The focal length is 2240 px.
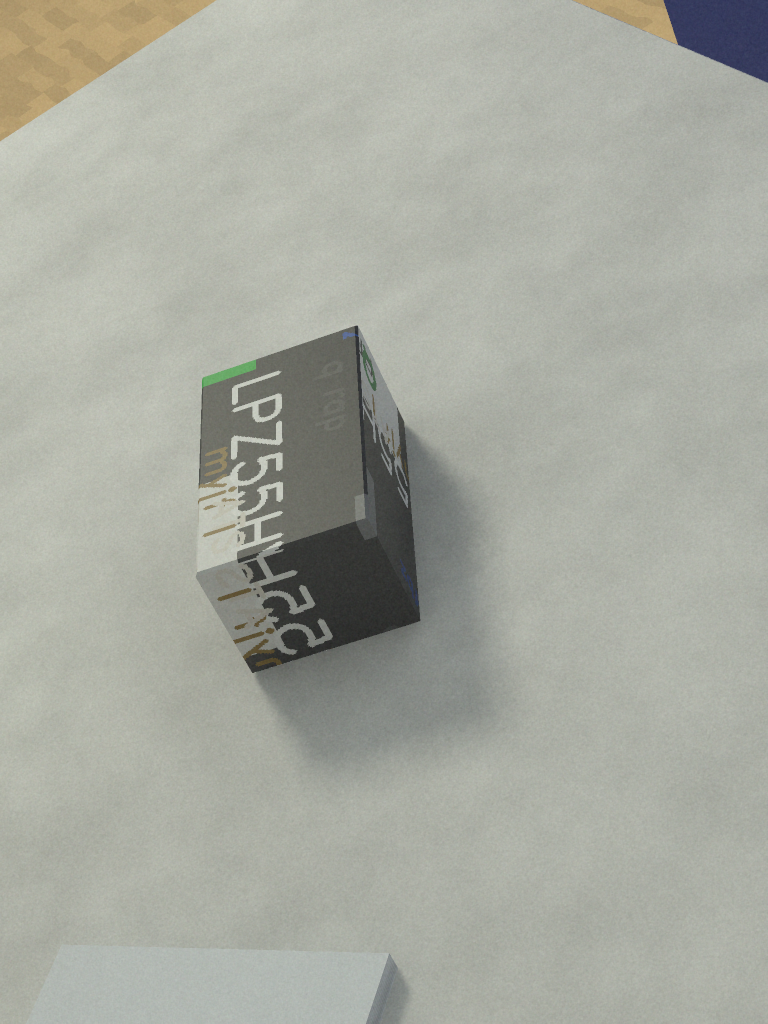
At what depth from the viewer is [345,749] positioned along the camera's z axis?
580 millimetres

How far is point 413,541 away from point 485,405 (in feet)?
0.19

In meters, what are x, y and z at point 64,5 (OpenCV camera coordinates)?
(-0.474, -0.751, 3.316)

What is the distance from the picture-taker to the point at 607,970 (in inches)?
19.61

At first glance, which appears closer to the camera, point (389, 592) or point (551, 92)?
point (389, 592)

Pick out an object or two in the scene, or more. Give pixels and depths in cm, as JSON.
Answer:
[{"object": "box", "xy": [305, 502], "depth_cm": 59.6}]

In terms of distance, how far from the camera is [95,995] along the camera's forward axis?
541mm

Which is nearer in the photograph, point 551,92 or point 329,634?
point 329,634

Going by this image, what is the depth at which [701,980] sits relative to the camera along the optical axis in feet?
1.60

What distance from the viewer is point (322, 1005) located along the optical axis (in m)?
0.51

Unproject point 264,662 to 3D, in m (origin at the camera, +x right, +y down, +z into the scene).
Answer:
(-0.033, 0.041, 0.612)

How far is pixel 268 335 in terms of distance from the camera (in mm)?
736

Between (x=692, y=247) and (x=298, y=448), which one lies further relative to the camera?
(x=692, y=247)

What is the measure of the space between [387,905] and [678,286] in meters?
0.23

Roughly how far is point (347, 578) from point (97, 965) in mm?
120

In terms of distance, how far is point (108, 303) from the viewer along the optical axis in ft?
2.59

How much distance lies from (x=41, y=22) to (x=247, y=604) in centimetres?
284.4

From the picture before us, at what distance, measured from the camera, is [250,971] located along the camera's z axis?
20.81 inches
